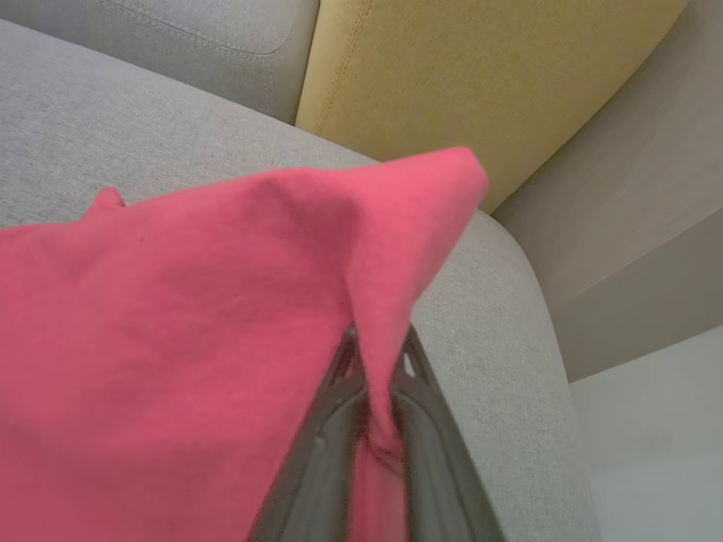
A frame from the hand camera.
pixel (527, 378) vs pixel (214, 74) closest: pixel (527, 378)
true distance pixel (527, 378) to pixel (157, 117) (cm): 36.5
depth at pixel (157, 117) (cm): 29.5
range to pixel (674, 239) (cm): 34.1
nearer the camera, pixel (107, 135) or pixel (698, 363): pixel (107, 135)
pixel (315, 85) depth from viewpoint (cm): 45.0
